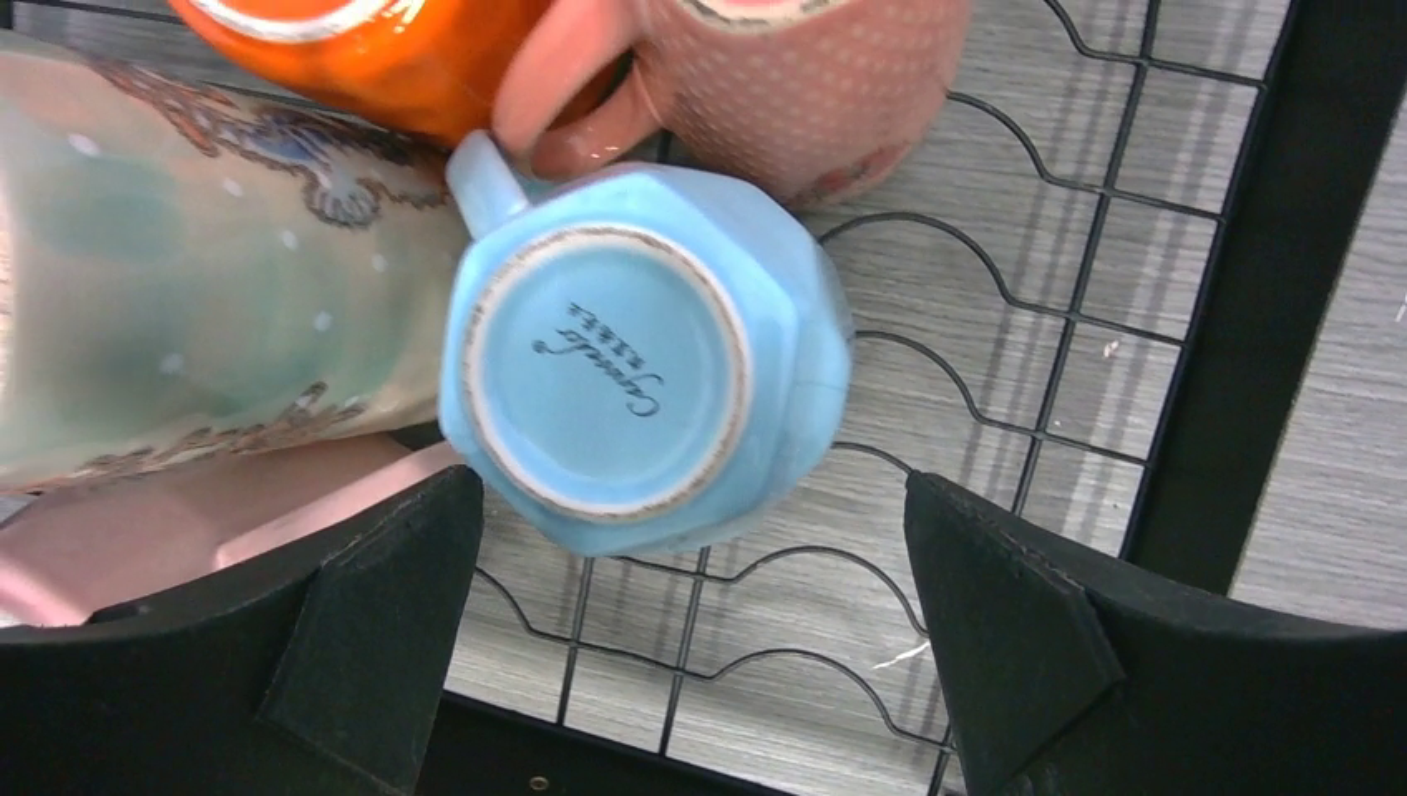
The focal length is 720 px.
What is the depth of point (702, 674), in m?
0.263
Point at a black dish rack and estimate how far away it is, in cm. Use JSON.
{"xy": [1331, 83], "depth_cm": 17.0}
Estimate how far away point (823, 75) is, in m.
0.120
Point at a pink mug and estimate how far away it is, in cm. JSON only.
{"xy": [793, 87], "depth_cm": 12.3}
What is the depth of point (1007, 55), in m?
0.219
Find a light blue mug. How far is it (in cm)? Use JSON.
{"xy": [652, 332], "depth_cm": 11.2}
